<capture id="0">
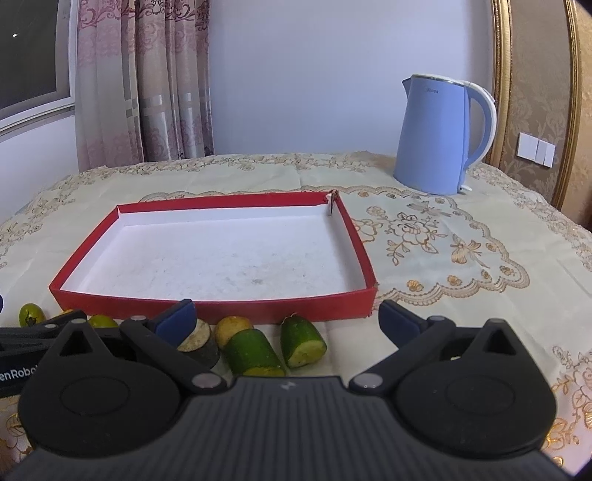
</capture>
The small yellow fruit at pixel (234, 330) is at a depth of 7.5 inches.
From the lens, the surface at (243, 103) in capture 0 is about 47.5 inches away.
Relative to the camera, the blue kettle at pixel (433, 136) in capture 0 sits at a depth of 17.5 inches.
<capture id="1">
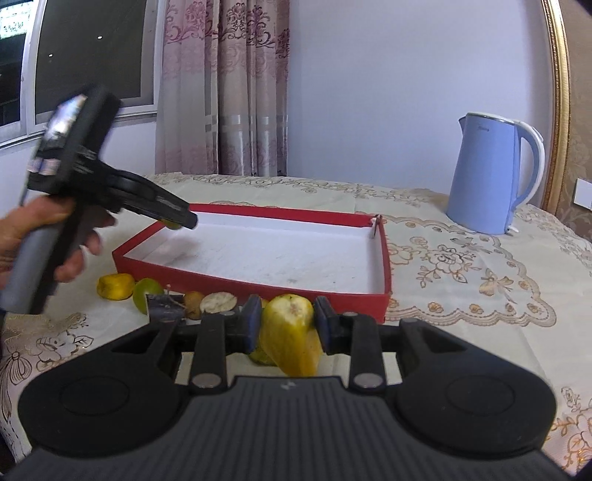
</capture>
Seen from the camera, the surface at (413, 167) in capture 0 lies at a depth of 19.3 inches.
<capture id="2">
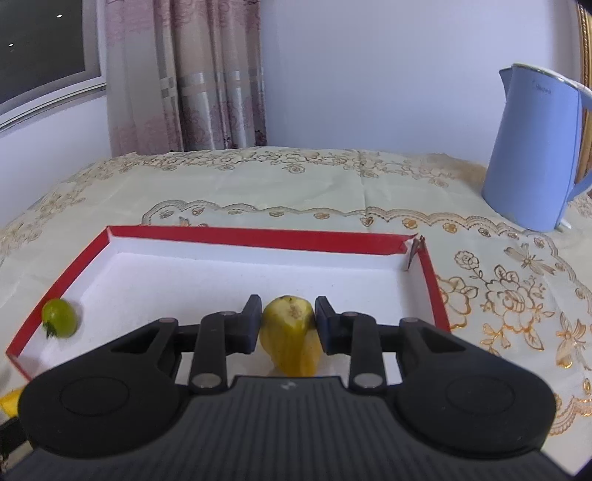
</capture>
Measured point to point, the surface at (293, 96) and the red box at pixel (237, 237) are 41.0 inches apart.
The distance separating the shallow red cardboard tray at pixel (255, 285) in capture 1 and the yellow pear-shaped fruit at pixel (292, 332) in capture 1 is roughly 5.3 inches.
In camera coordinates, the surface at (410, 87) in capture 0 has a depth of 18.0 inches.
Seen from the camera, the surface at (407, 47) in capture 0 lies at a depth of 32.0 inches.
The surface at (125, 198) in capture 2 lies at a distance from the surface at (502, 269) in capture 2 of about 20.9 inches.
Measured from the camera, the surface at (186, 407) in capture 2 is 1.9 inches away.
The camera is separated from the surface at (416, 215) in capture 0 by 15.6 inches.
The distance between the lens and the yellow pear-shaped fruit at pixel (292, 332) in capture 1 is 4.5 inches.
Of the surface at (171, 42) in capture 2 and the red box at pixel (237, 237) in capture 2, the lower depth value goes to the red box at pixel (237, 237) in capture 2.
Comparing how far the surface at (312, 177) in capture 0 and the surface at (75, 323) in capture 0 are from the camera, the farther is the surface at (312, 177) in capture 0.
